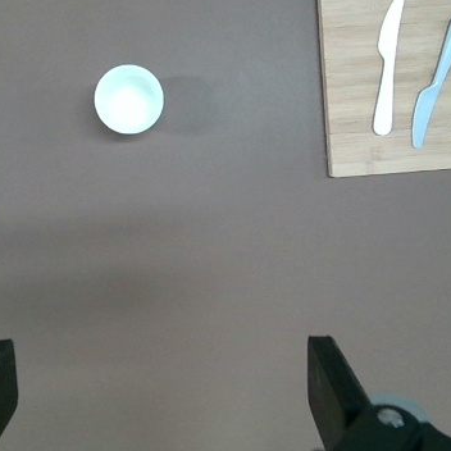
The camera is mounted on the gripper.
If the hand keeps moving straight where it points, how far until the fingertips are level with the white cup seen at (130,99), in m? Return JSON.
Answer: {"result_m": 0.419}
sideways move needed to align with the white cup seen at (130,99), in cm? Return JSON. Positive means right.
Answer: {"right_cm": -5.9}
